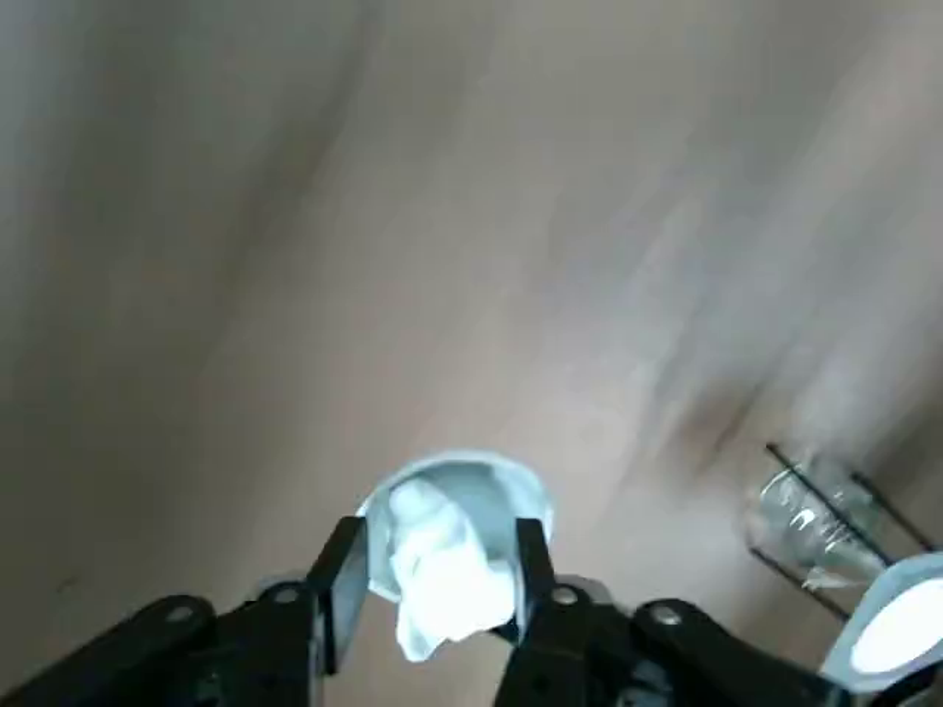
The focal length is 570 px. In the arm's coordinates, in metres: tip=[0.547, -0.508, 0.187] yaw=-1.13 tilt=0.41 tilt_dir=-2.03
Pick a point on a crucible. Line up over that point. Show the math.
Crucible: at (501, 494)
Spot straight below the gripper: (443, 546)
Error right in the picture: about 0.018 m
Error up in the picture: about 0.009 m
Picture right, in the arm's axes = (cos(yaw), sin(yaw)) = (cos(-1.13), sin(-1.13)) = (0.427, -0.904)
Picture up, in the arm's axes = (-sin(yaw), cos(yaw)) = (0.904, 0.427)
Move = error right * picture right + error up * picture up = 0.018 * (0.427, -0.904) + 0.009 * (0.904, 0.427) = (0.016, -0.012) m
Target = tip + move = (0.547, -0.508) + (0.016, -0.012) = (0.563, -0.520) m
Distance to move = sqrt(0.016^2 + (-0.012)^2) = 0.02000 m
Lined up before the move (within 0.02 m)? 0.02000 >= 0.02, so no
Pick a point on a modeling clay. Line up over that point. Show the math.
Modeling clay: at (442, 575)
Spot straight below the gripper: (443, 546)
Error right in the picture: about -0.004 m
Error up in the picture: about 0.006 m (measured in the arm's xy plane; from this camera angle, the point appears below the landing spot)
Picture right, in the arm's axes = (cos(yaw), sin(yaw)) = (cos(-1.13), sin(-1.13)) = (0.427, -0.904)
Picture up, in the arm's axes = (-sin(yaw), cos(yaw)) = (0.904, 0.427)
Move = error right * picture right + error up * picture up = -0.004 * (0.427, -0.904) + 0.006 * (0.904, 0.427) = (0.004, 0.006) m
Target = tip + move = (0.547, -0.508) + (0.004, 0.006) = (0.551, -0.502) m
Distance to move = sqrt(0.004^2 + 0.006^2) = 0.007 m
Lined up before the move (within 0.02 m)? 0.007 < 0.02, so yes
